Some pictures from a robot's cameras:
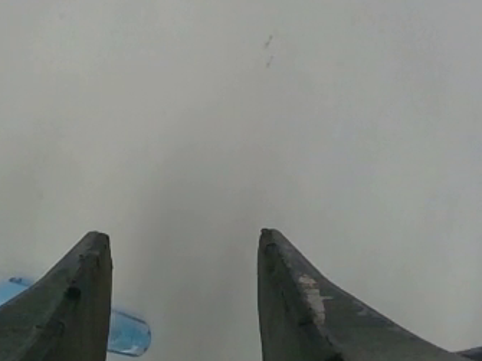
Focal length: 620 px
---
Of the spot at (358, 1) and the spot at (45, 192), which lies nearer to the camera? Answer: The spot at (45, 192)
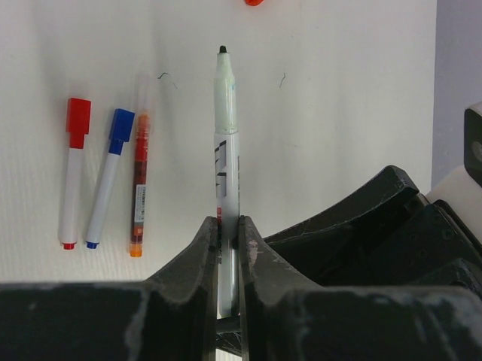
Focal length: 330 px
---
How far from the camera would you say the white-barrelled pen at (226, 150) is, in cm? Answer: Approx. 13.0 cm
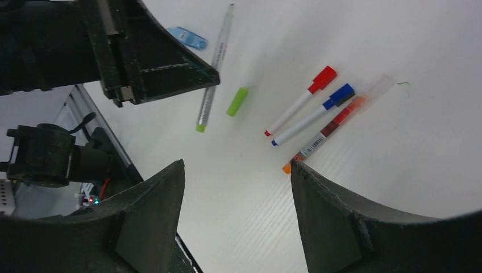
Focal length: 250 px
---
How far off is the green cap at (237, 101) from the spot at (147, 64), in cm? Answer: Approx. 15.0 cm
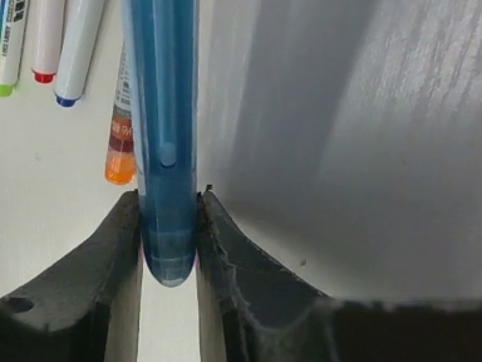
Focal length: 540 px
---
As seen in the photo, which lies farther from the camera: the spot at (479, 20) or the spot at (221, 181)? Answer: The spot at (221, 181)
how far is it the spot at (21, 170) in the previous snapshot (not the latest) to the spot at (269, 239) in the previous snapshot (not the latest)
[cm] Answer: Approx. 33.9 cm
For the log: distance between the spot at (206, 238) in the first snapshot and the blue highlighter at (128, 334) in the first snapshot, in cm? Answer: Approx. 7.6 cm
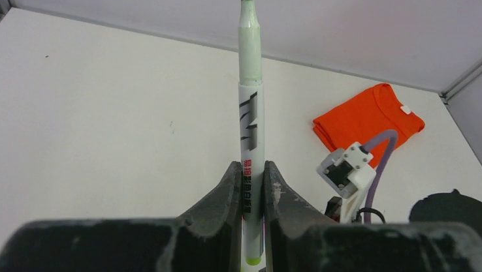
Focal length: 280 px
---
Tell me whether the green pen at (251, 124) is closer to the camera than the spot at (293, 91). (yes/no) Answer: Yes
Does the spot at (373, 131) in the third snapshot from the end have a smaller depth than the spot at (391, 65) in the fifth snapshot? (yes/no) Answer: Yes
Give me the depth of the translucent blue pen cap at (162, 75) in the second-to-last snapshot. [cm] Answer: Approx. 9.5 cm
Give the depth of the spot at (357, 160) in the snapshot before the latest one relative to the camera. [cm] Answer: Approx. 12.0 cm
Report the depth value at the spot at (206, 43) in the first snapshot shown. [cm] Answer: Approx. 42.4 cm
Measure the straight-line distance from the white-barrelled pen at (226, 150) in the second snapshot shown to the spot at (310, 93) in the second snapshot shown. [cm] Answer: Approx. 26.8 cm
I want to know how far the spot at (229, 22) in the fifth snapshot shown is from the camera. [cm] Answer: Approx. 65.1 cm
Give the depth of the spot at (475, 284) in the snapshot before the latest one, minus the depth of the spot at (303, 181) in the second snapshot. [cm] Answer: -26.4 cm
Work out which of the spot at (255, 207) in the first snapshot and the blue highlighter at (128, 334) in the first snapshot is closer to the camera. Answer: The blue highlighter at (128, 334) in the first snapshot
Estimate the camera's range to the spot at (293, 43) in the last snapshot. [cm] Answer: Approx. 70.1 cm
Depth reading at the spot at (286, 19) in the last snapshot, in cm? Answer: Approx. 64.6 cm
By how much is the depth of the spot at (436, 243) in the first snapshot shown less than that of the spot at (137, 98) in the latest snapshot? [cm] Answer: 9.8 cm
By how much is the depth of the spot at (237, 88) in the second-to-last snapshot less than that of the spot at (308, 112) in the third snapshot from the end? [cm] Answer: 14.4 cm
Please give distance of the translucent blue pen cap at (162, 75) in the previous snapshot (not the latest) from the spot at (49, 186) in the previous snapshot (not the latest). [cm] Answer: Approx. 14.5 cm
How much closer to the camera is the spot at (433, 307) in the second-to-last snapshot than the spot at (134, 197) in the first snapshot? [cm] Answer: 33.7 cm
